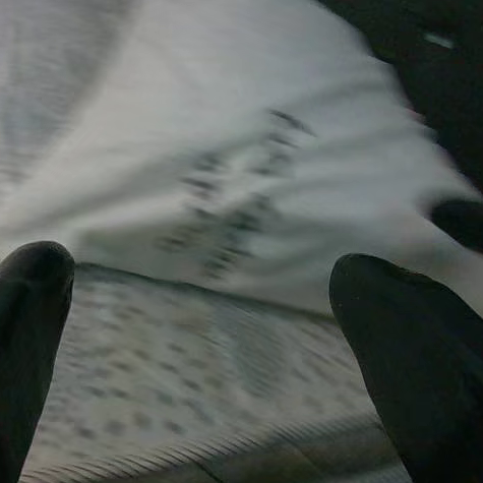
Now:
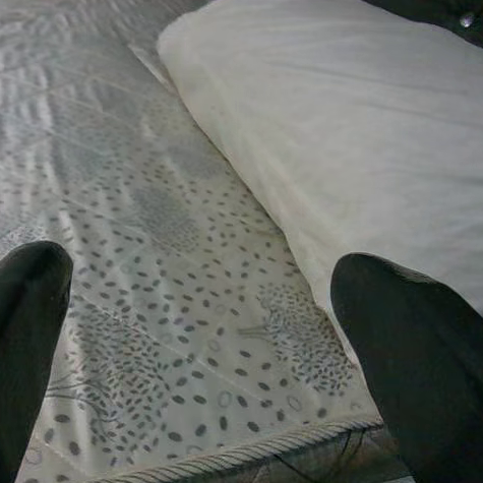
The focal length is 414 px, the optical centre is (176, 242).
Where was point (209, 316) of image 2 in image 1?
[146, 304]
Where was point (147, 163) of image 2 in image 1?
hidden
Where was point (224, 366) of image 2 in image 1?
[153, 359]
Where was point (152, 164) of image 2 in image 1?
hidden
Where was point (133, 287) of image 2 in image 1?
hidden
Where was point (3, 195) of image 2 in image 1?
out of view
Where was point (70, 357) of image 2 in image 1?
out of view
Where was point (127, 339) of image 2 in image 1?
hidden
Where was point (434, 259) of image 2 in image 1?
hidden
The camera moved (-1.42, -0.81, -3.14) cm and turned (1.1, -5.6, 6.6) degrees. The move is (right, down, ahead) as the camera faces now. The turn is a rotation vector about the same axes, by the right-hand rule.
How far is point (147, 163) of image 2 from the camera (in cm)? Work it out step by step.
Match in image 1: hidden, so can't triangulate
Estimated depth: about 50.6 cm
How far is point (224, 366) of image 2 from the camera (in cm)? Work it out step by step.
Match in image 1: (153, 359)
Lens distortion: small
Without the rotation = (153, 359) rotated by (-1.1, 5.6, -6.6) degrees = (208, 367)
Shift in x = 208 - 224 = -16 px
Pixels from centre = 208 - 176 = 32 px
Depth = (focal length * move right - pixels from centre * move ahead) / shift = (414 * (-1.42) - 32 * (-3.14)) / (-16) = (-587.88 - (-100.48)) / (-16) = -487.4 / (-16) = 30.5 cm
